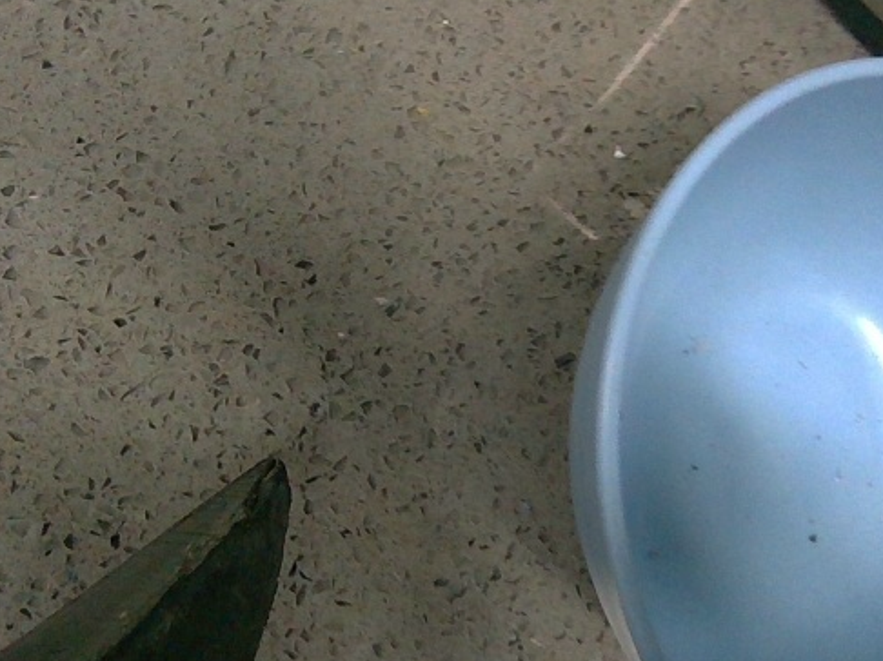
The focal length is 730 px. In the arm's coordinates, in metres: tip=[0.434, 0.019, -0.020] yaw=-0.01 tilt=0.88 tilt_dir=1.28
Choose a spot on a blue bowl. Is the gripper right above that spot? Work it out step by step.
Blue bowl: at (843, 404)
Spot straight below the gripper: (588, 489)
Gap right in the picture ≈ 0.087 m
Gap up in the picture ≈ 0.031 m
Picture right, in the arm's axes = (cos(yaw), sin(yaw)) = (cos(-0.01), sin(-0.01)) = (1.000, -0.010)
Picture up, in the arm's axes = (-sin(yaw), cos(yaw)) = (0.010, 1.000)
Move = gap right × picture right + gap up × picture up = 0.087 × (1.000, -0.010) + 0.031 × (0.010, 1.000) = (0.087, 0.030) m
New position = tip + move = (0.434, 0.019) + (0.087, 0.030) = (0.521, 0.049) m
Distance to move = √(0.087² + 0.030²) = 0.092 m
Lined up (within 0.02 m)? 0.092 ≥ 0.02, so no
